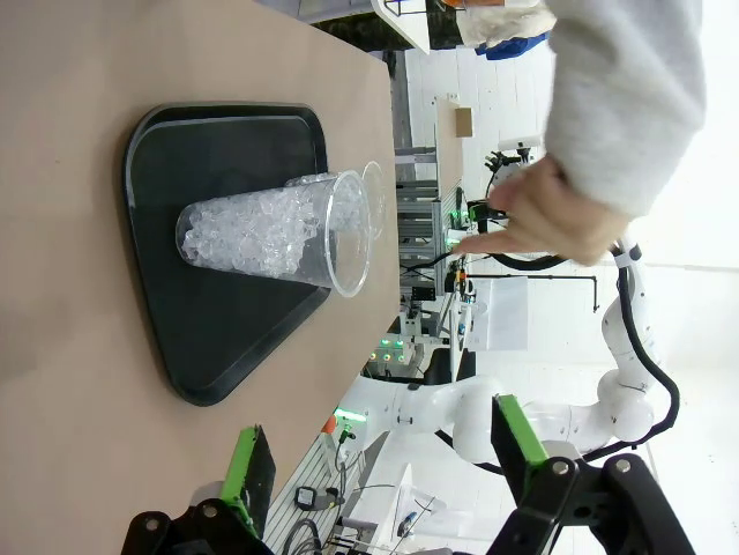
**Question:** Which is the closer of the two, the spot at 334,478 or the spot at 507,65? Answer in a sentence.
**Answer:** That's the spot at 334,478.

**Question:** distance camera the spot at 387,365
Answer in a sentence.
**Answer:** It's 3.68 meters away.

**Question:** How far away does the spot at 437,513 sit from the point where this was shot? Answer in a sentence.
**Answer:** It's 1.24 meters away.

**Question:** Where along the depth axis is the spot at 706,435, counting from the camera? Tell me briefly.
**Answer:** 2.81 meters, roughly.

